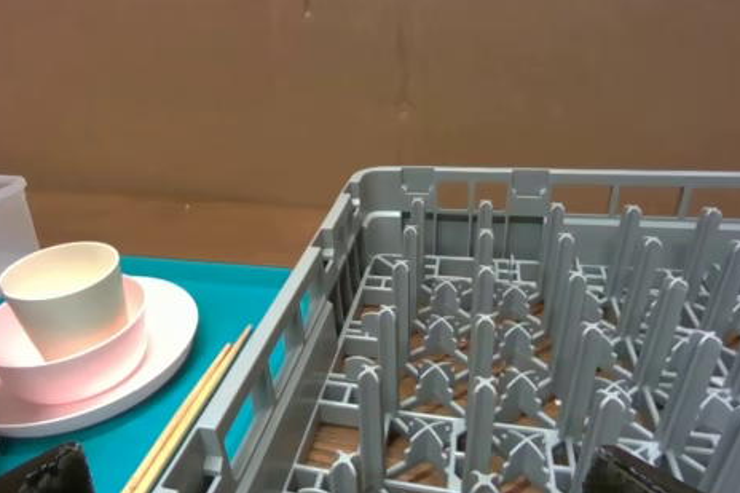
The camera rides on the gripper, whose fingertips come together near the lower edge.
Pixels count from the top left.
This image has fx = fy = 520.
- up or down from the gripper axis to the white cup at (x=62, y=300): down
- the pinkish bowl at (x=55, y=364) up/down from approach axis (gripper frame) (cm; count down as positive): 11
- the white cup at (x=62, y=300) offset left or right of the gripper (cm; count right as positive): -17
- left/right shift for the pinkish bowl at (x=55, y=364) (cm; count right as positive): -18
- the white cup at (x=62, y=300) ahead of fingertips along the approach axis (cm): 21
